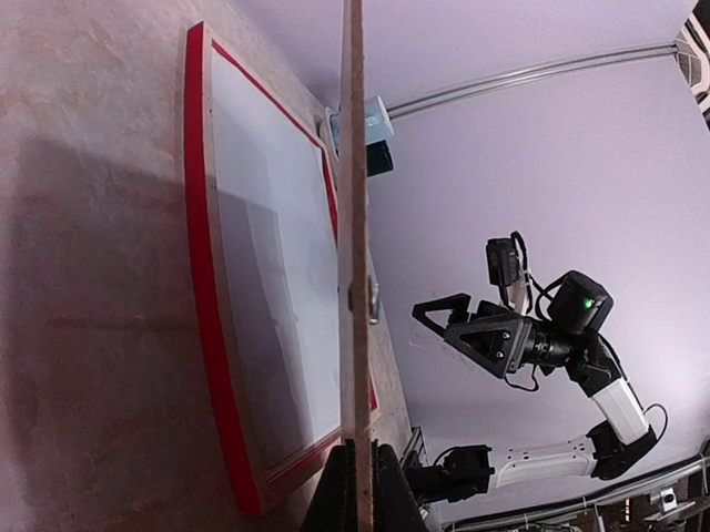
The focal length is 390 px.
Depth-wise, point column 553, row 437 or point column 274, row 129: which comes first? Format: JSON Answer: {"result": "point column 274, row 129"}
Depth of point column 205, row 469 from the viewer? In centimetres, please. Format: JSON Answer: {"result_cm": 22}
camera to point column 509, row 261 longer than camera to point column 478, row 461? Format: JSON Answer: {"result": false}
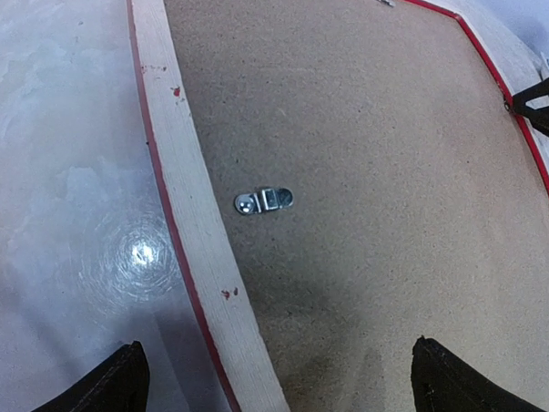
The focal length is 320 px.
Depth of point column 23, row 82 from the viewer? In centimetres, please. Format: JSON Answer: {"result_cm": 10}
camera to point column 26, row 110 longer than camera to point column 360, row 0? Format: JSON Answer: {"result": false}
